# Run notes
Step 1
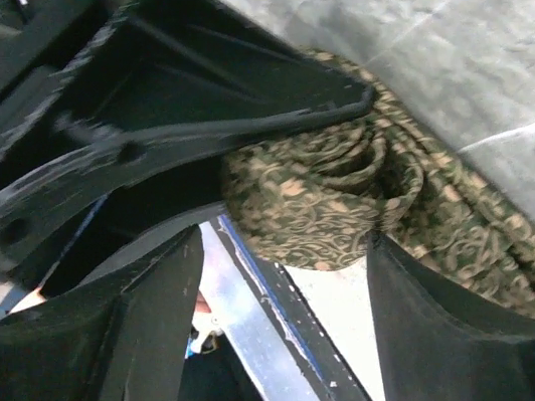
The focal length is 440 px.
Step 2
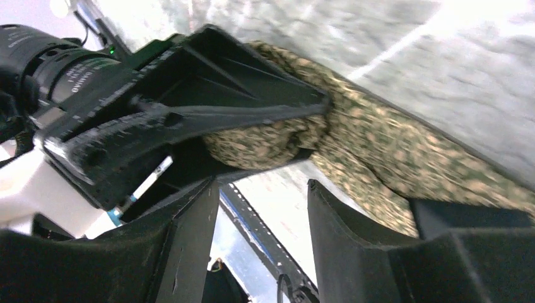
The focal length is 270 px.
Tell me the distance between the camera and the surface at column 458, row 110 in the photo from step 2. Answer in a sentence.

The depth is 4.1 inches.

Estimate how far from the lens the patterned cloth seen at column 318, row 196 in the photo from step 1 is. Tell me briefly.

Roughly 5.3 inches from the viewpoint.

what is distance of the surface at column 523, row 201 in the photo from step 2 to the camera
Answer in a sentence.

It's about 3.9 inches away.

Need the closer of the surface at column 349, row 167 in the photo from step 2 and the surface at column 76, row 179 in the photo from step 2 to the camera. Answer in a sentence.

The surface at column 76, row 179 in the photo from step 2 sits closer.

